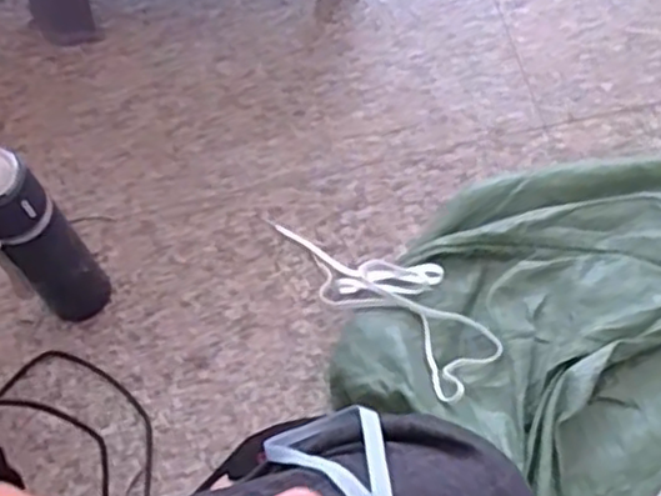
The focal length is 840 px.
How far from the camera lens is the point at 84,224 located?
922 millimetres

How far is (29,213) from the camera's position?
0.695 meters

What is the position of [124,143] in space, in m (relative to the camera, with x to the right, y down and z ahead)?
(-0.233, -0.118, 0.969)

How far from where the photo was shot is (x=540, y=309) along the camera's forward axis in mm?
850

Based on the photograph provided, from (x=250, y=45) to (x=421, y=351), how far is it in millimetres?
444

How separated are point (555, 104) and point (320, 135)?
27.7 cm

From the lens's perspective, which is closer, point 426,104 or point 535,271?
point 535,271

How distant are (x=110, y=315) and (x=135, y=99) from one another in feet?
0.879

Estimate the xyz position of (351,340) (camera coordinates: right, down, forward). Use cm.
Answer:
(2.1, 9.2, 83.1)

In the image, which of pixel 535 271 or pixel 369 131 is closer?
pixel 535 271

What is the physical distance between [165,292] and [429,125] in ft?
1.157

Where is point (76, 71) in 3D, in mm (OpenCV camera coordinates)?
(-296, -206, 1007)

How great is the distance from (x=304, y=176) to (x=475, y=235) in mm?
204

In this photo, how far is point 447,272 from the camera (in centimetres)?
85.7

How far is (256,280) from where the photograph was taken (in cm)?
88.9

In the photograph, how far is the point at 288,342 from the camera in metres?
0.858

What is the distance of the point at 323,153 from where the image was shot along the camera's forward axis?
3.130 ft

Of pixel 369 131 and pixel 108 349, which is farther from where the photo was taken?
pixel 369 131

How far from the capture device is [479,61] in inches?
39.86

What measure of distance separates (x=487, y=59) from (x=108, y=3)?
47.1 centimetres

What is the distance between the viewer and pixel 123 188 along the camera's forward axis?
3.085 feet
